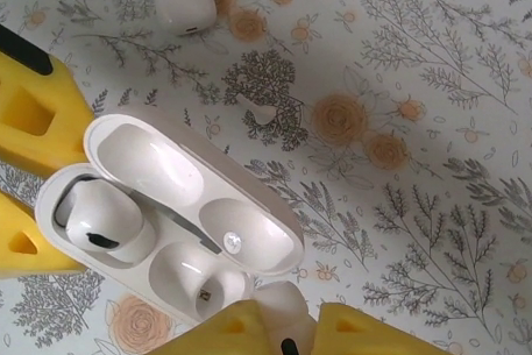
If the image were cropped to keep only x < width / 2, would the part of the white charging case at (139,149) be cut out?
no
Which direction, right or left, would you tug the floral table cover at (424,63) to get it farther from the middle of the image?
right
